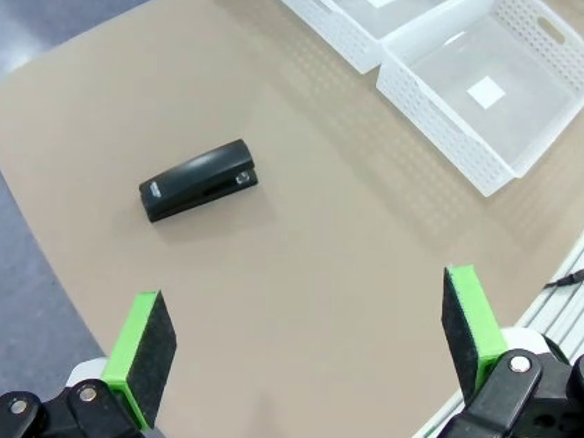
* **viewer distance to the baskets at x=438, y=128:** 545 mm.
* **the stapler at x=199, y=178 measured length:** 114 mm.
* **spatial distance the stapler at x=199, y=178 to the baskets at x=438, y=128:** 273 mm.
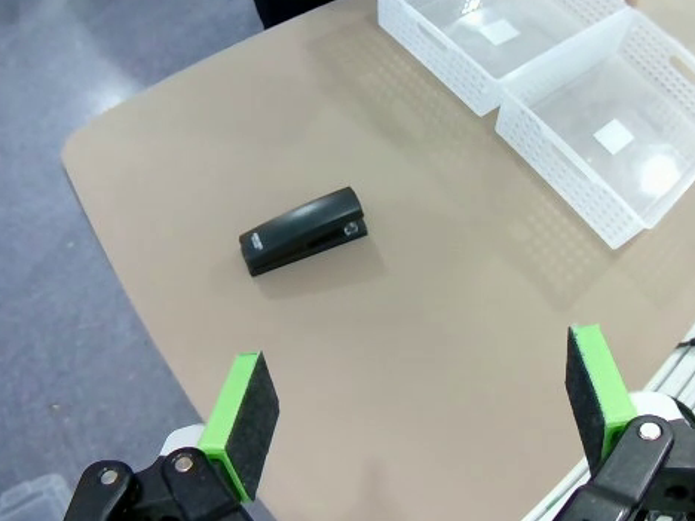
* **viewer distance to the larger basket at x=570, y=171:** 529 mm.
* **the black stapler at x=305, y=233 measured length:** 114 mm.
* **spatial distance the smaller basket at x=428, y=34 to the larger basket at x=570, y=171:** 222 mm.
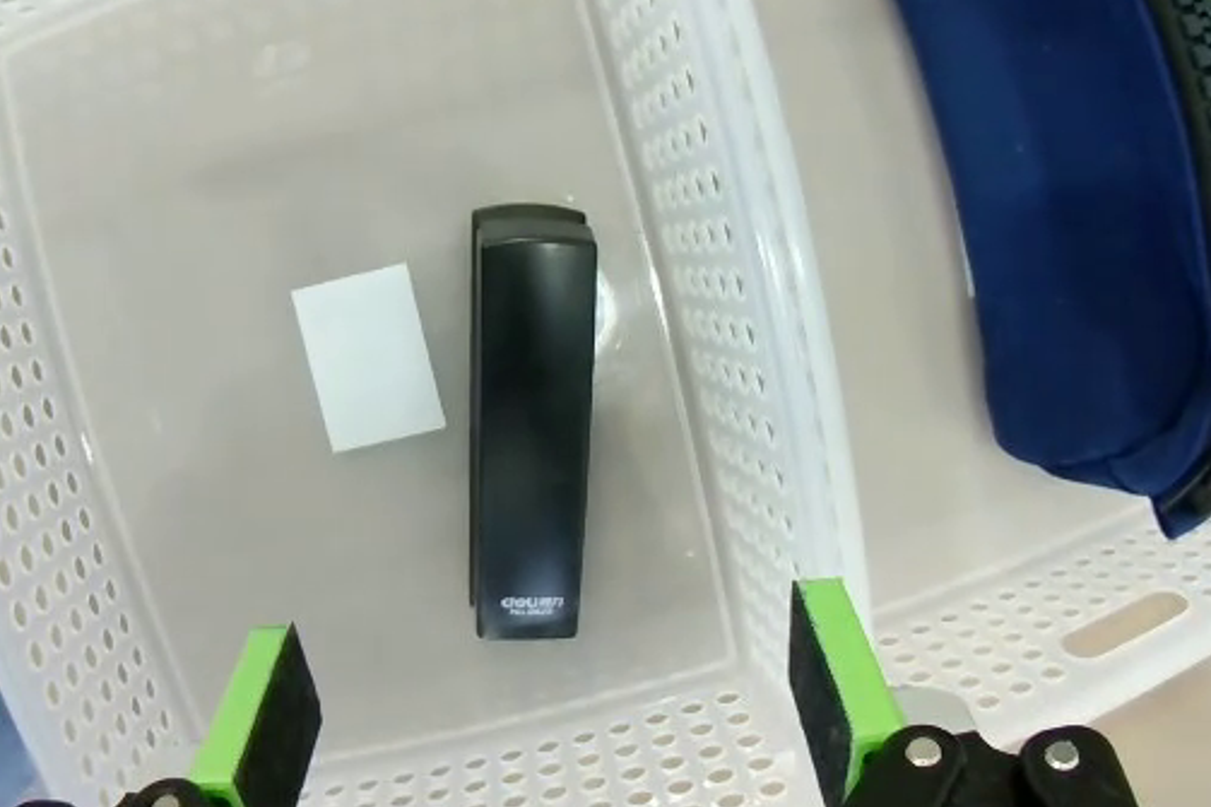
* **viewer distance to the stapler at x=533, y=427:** 215 mm.
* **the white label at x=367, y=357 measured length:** 50 mm.
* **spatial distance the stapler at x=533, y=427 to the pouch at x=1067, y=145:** 170 mm.
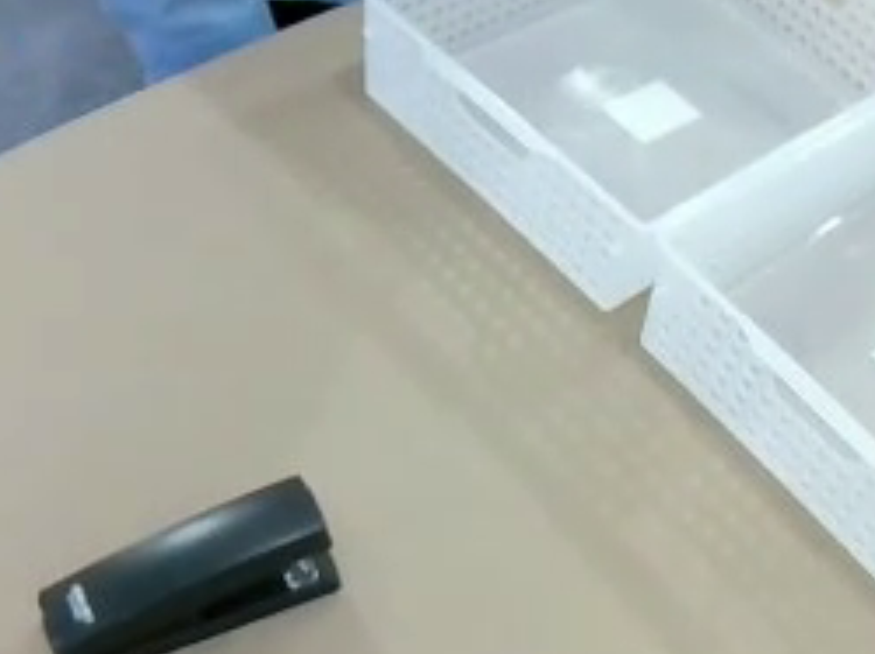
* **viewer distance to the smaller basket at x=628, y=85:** 707 mm.
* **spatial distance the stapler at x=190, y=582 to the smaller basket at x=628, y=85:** 420 mm.
